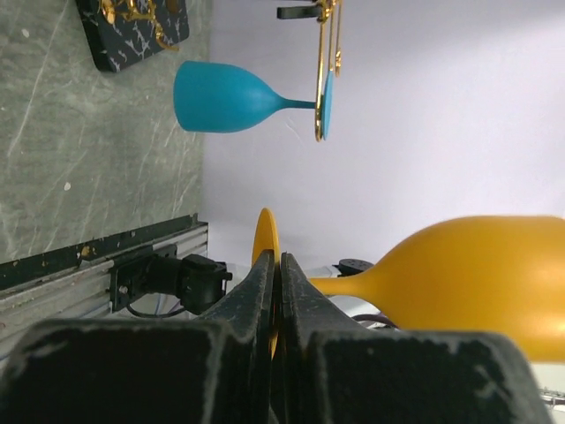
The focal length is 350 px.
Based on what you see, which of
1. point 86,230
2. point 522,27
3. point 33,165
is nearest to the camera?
point 33,165

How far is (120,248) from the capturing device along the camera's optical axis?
0.548m

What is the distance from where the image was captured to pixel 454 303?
0.166 m

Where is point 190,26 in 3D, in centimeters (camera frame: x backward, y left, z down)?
(-67.6, 18.0, -36.9)

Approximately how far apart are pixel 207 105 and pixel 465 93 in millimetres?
628

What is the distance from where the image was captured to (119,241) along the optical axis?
21.26 inches

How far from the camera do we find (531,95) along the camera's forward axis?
728 millimetres

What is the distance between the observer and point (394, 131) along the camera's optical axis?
781mm

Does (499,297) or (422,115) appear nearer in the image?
(499,297)

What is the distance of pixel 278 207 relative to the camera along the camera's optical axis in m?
0.842

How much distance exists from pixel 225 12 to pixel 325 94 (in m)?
0.616

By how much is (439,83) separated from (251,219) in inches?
20.81

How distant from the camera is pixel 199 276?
0.543 metres

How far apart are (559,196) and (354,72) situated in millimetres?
522

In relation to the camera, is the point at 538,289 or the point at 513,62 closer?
the point at 538,289

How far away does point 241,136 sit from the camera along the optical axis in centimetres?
83.7

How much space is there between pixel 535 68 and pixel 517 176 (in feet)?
0.745

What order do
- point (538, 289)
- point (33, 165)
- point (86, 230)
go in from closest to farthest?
point (538, 289) → point (33, 165) → point (86, 230)

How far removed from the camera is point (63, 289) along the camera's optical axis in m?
0.415

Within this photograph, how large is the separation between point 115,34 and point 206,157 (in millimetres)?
435

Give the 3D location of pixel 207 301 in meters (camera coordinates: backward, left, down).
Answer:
(-0.545, 0.116, 0.138)

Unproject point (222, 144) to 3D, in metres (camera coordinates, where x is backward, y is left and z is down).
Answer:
(-0.846, 0.144, -0.171)

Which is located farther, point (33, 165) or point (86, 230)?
point (86, 230)
